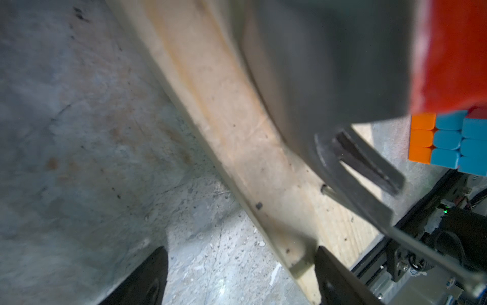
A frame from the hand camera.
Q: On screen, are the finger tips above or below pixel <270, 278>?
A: Above
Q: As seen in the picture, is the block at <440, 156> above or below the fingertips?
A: Above
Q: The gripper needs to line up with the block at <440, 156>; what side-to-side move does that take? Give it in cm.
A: Right by 20.5 centimeters
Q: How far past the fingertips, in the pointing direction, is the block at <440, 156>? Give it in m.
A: 0.093 meters
